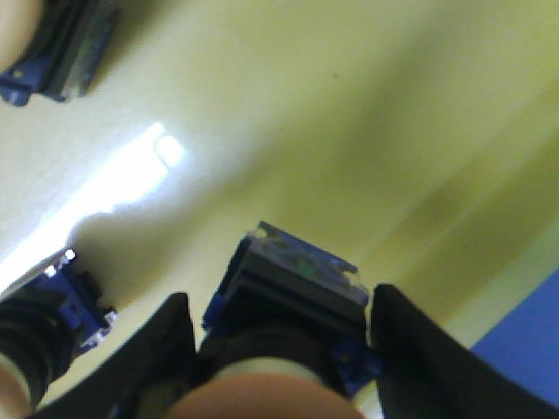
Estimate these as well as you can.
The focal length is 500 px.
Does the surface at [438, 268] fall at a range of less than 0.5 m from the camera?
yes
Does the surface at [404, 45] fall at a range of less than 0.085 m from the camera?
no
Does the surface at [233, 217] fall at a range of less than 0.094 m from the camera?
no
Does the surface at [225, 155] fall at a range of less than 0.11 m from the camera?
no
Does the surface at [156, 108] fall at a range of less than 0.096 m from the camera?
no
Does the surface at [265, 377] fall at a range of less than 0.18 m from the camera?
yes
